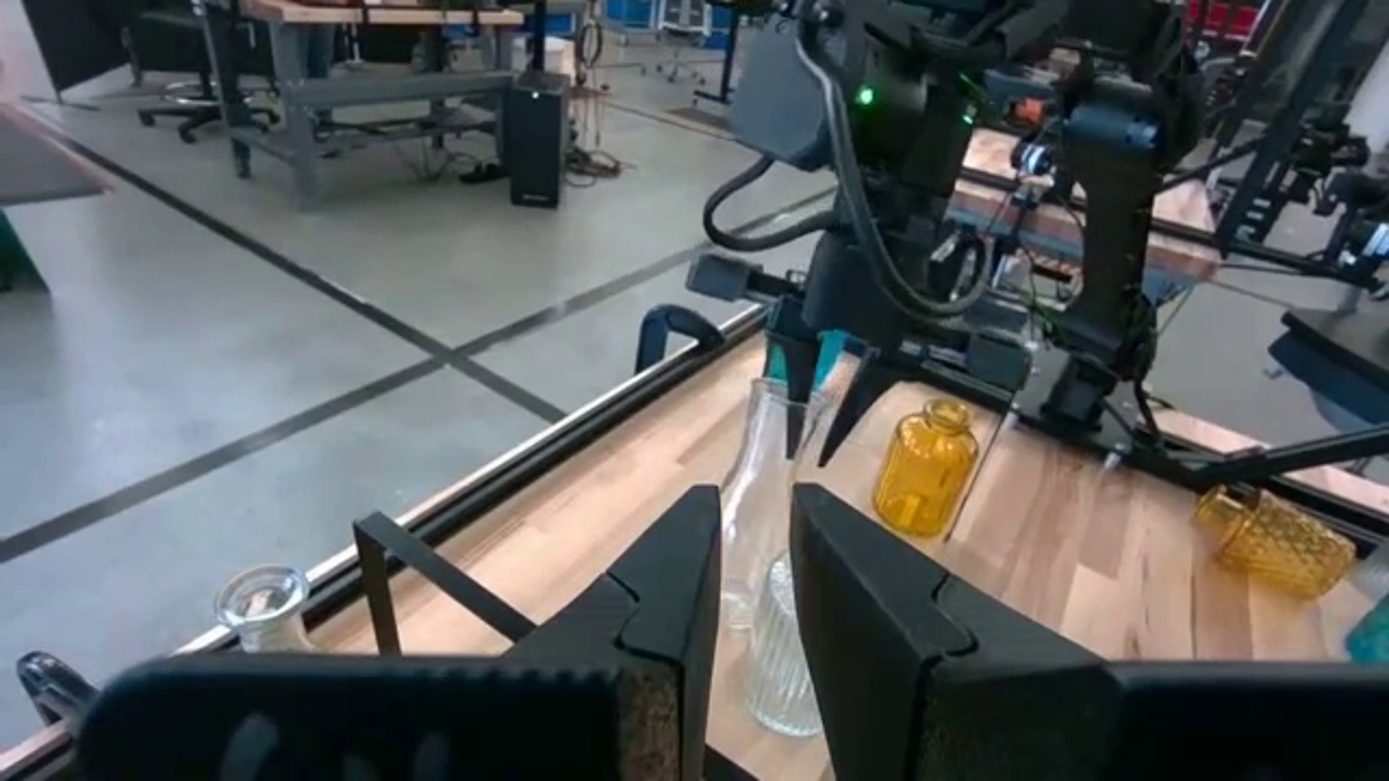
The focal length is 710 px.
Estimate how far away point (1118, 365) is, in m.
0.691
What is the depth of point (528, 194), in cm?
369.4
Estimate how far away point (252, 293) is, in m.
2.529
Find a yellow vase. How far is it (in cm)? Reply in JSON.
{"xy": [934, 452], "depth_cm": 50.0}
